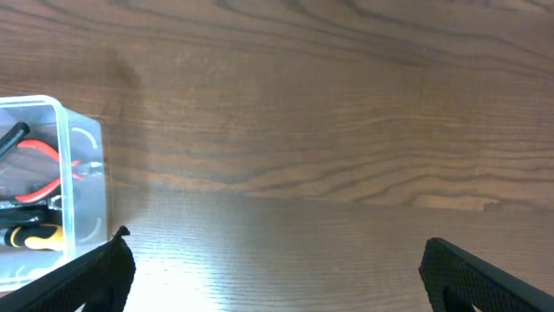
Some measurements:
How far away does point (174, 226) sit from the point where this was shot (cm)?
Answer: 39.1 centimeters.
distance point (23, 135) and point (395, 267)
Report lengths in cm.
Answer: 50.5 centimeters.
Distance of point (23, 135) from the lens (cm)?
Answer: 37.1 centimeters.
How far is it from point (106, 122) over to point (262, 45) (cm)?
Answer: 23.0 centimeters.
What's the depth of point (262, 45) in this frame (cm)?
Answer: 40.7 centimeters.
Point (379, 162) to point (174, 226), how far (cm)?
Answer: 28.3 centimeters.
